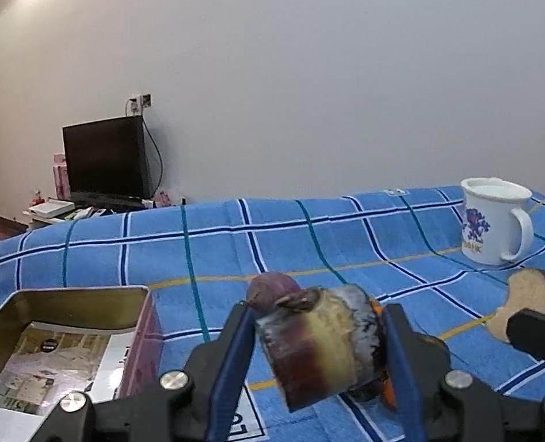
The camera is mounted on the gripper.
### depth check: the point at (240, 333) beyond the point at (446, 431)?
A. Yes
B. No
A

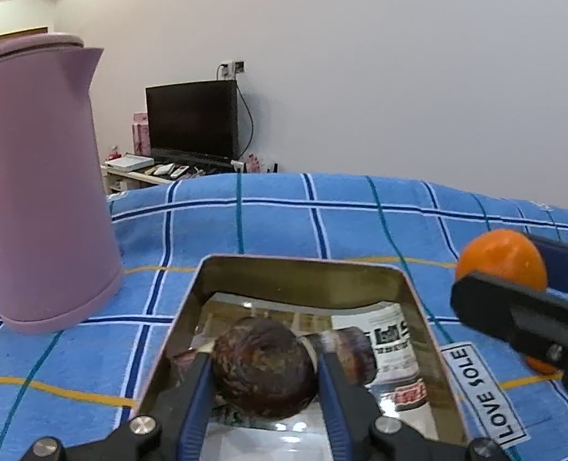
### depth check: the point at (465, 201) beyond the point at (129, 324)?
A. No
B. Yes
B

